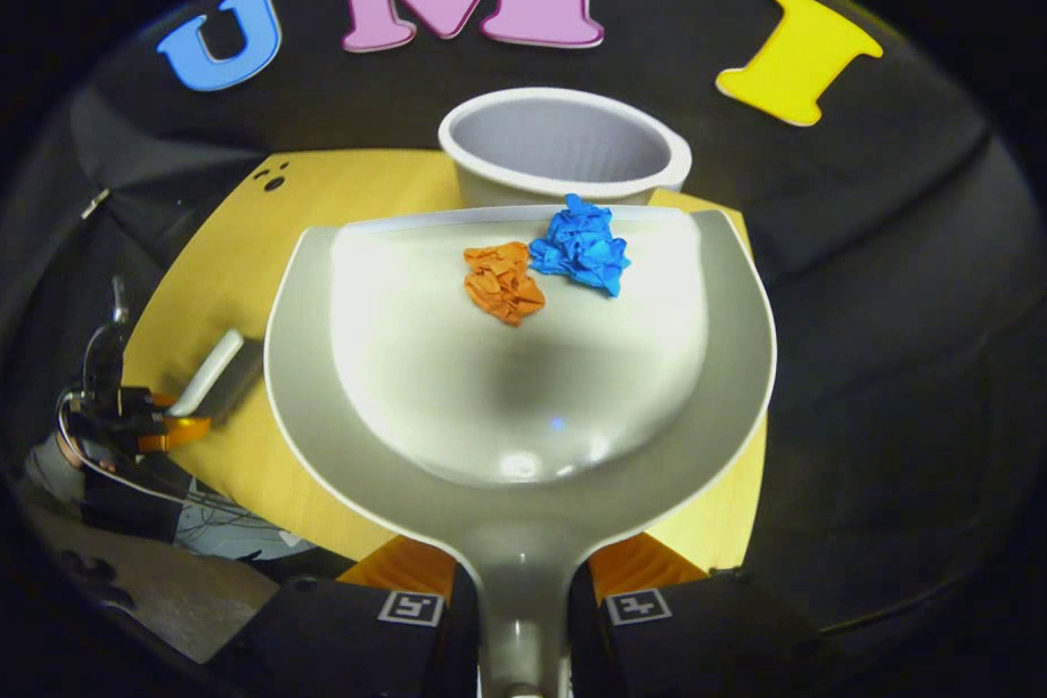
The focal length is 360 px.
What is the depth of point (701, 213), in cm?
16.1
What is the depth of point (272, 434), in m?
0.387
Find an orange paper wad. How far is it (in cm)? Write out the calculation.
Position in the image: (502, 280)
Endpoints: (468, 296), (529, 274)
Size in the image = sqrt((529 - 468)**2 + (296 - 274)**2) = 65 px
Physical size ~ 3.1 cm
Depth = focal length * physical size / size in the image = 360 * 3.1 / 65 = 17.2 cm
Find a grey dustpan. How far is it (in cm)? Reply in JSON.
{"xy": [518, 382], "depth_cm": 15.6}
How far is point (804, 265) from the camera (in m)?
0.548
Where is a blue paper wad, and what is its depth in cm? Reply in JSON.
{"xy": [581, 245], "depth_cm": 16.1}
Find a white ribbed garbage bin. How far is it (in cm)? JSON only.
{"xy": [563, 142], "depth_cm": 40.5}
